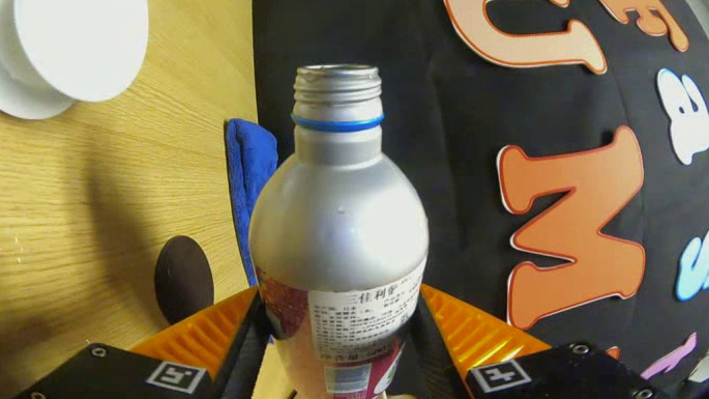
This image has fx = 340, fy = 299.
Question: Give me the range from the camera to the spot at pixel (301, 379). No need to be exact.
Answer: 5 inches

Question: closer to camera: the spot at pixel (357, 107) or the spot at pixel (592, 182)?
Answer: the spot at pixel (357, 107)

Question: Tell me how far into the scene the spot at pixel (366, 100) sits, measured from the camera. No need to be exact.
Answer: 3 inches

